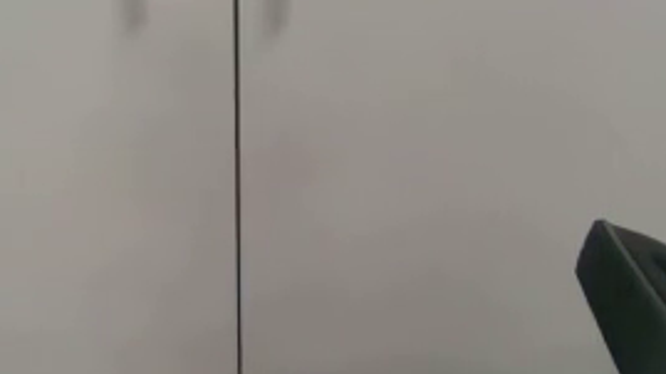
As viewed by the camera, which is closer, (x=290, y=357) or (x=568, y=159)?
(x=568, y=159)

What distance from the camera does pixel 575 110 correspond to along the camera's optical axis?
0.501m

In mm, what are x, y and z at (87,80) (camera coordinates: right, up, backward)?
(-145, 62, -470)

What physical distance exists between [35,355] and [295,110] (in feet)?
0.996

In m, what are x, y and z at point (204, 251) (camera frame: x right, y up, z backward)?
(-0.091, -0.045, -0.554)

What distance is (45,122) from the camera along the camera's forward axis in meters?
0.486

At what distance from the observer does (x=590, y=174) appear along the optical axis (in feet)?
1.741

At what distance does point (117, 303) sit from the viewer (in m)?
0.580

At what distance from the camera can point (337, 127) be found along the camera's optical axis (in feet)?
1.634

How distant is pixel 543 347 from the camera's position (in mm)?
629

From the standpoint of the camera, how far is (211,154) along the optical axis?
1.660 ft

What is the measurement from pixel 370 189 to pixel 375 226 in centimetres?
3.1

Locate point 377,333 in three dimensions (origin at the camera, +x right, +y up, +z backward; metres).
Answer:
(0.031, -0.111, -0.610)

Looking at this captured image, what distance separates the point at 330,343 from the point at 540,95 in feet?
0.795

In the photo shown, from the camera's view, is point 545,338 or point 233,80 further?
point 545,338

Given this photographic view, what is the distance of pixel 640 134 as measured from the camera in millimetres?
513

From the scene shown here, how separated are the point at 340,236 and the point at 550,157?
0.141 meters

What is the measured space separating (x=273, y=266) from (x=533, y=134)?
0.190 meters

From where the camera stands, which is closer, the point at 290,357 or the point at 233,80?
the point at 233,80

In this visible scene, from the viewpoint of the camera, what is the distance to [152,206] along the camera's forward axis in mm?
527

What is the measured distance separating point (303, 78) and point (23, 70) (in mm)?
163
